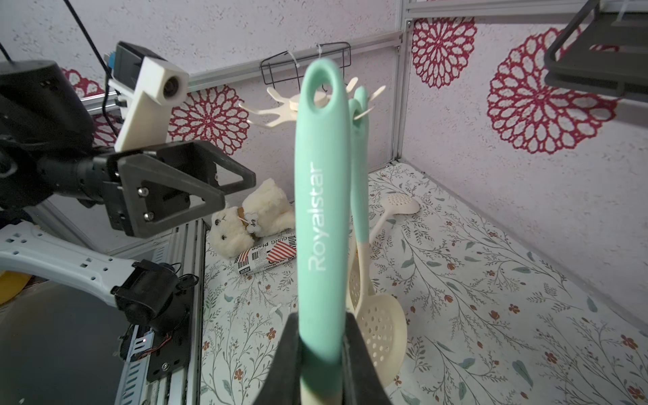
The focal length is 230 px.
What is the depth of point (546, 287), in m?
0.440
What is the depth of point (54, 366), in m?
0.457
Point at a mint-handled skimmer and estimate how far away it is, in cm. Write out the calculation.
Pixel: (322, 183)
Opposite edges: (296, 231), (348, 232)
Size in pixels = sqrt((348 - 296)^2 + (232 - 231)^2) = 52 px
Actual size ≈ 1.6 cm
Distance = focal length * actual size / size in pixels = 230 * 1.6 / 52 = 7.1 cm
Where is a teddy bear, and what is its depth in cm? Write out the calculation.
Pixel: (264, 215)
Opposite edges: (209, 239), (287, 200)
Size in pixels = sqrt((287 - 209)^2 + (239 - 200)^2) = 87 px
Actual size ≈ 21.9 cm
Distance = focal length * actual size / size in pixels = 230 * 21.9 / 87 = 57.9 cm
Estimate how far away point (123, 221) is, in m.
0.202
